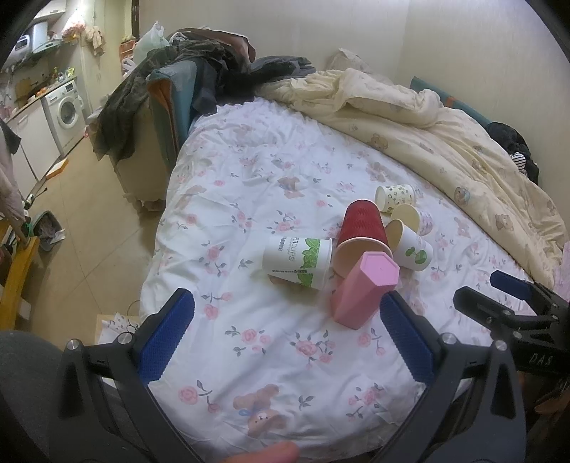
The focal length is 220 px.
Which one is more in the foreground, the surface at [166, 266] or the surface at [128, 82]? -> surface at [166, 266]
What distance separates the surface at [295, 397] from the camera? Report lengths in inches. Digits only. -> 7.4
Tell me how far into the scene the surface at [428, 190] sits, measured from the camera. Report lengths in inches. Digits only. -> 19.3
Range to the surface at [133, 277]? Report lengths in inches. Digits only. -> 28.6
Looking at this photo, would you say the surface at [433, 207] is nearer to the camera than the surface at [278, 146]? Write 1 for yes and 0 for no. -> 1
Report the point-to-point distance between the surface at [133, 277] and the surface at [295, 397]. Report lengths in inches. Digits only. -> 32.9
